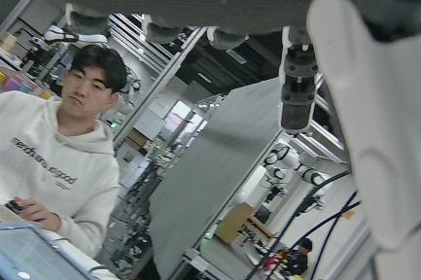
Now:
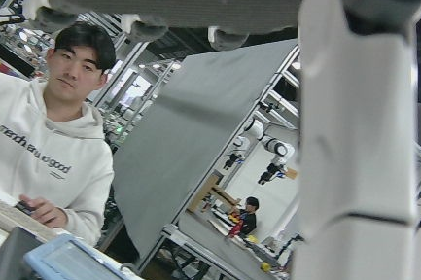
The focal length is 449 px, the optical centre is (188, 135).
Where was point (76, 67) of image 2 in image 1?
[85, 86]
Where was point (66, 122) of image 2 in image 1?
[76, 137]
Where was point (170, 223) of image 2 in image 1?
[191, 247]
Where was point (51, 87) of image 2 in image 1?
[63, 104]
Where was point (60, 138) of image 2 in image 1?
[69, 151]
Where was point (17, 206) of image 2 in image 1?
[6, 205]
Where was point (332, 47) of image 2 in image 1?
moved
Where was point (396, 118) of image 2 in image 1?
moved
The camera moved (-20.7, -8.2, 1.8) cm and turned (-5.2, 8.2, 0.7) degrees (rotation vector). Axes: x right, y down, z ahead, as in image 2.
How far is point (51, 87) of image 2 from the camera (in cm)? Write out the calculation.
Same point in image 1: (63, 104)
Lens distortion: small
Without the rotation = (63, 104) rotated by (5.2, -8.2, -0.7) degrees = (-12, 62)
Disparity in x = -12 − 51 = -63 px
Pixels from centre = -12 − 188 = -200 px
Depth = (focal length × move right − pixels from centre × move ahead) / disparity = (449 × (-20.7) − (-200) × 1.8) / (-63) = (-9294.3 − (-360)) / (-63) = -8934.3 / (-63) = 141.8 cm
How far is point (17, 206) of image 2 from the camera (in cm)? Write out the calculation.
Same point in image 1: (6, 205)
Lens distortion: small
Without the rotation = (6, 205) rotated by (5.2, -8.2, -0.7) degrees = (-71, 170)
Disparity in x = -71 − 17 = -88 px
Pixels from centre = -71 − 188 = -259 px
Depth = (focal length × move right − pixels from centre × move ahead) / disparity = (449 × (-20.7) − (-259) × 1.8) / (-88) = (-9294.3 − (-466.2)) / (-88) = -8828.1 / (-88) = 100.3 cm
